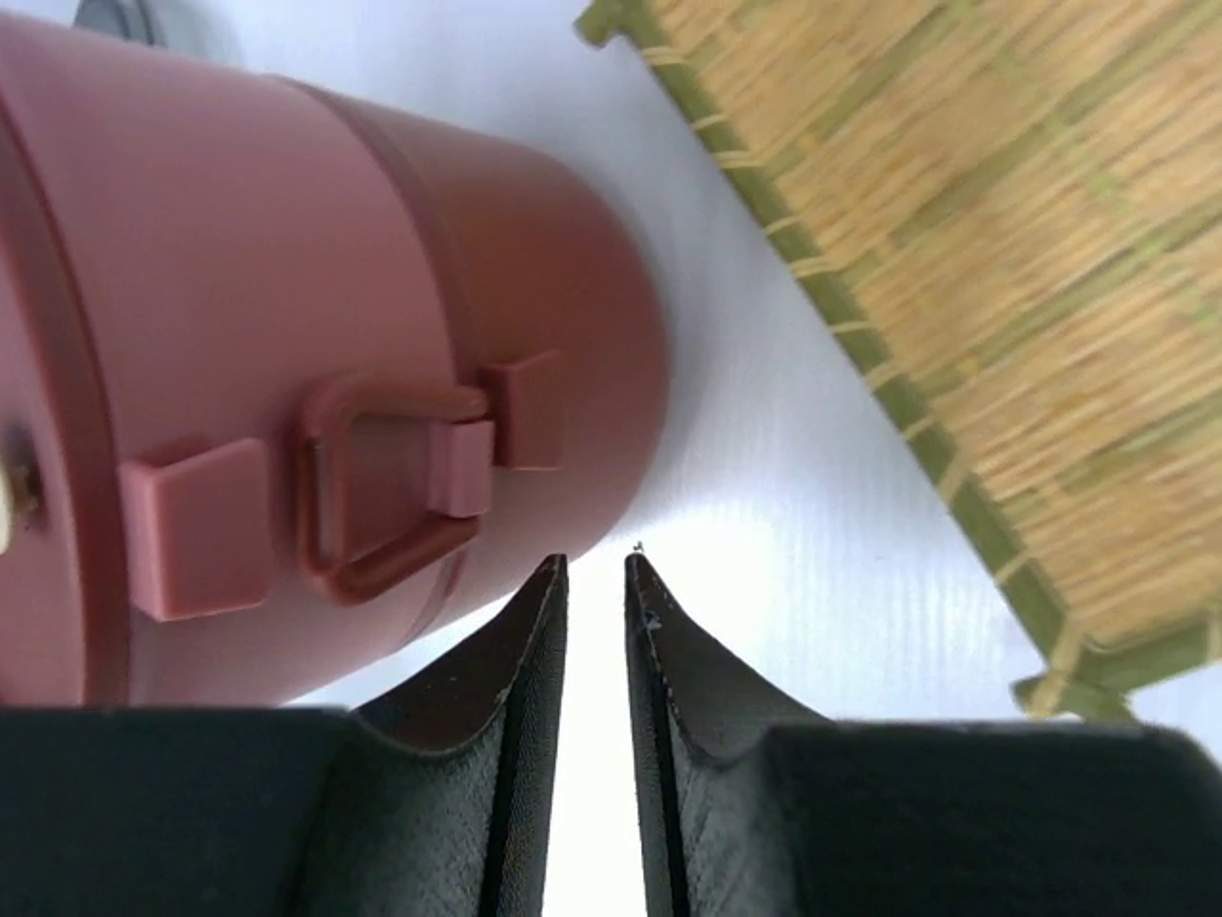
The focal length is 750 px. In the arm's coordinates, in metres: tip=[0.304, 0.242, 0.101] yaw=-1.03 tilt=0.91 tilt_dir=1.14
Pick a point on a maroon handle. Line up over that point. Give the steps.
Maroon handle: at (350, 581)
Going straight down, the gripper lands at: (767, 496)
Offset right in the image ≈ -0.018 m
Offset up in the image ≈ 0.005 m (measured parallel to the ground, though from here the point appears below the landing spot)
Image right, in the arm's axes = (cos(yaw), sin(yaw)) = (cos(-1.03), sin(-1.03)) = (0.515, -0.857)
Image up, in the arm's axes = (-sin(yaw), cos(yaw)) = (0.857, 0.515)
Move = offset right · image right + offset up · image up = -0.018 · (0.515, -0.857) + 0.005 · (0.857, 0.515) = (-0.005, 0.018) m
Goal = tip + move = (0.304, 0.242) + (-0.005, 0.018) = (0.299, 0.260) m
Distance to move = √((-0.005)² + 0.018²) = 0.019 m
Lined up already (within 0.02 m)? 0.019 < 0.02, so yes
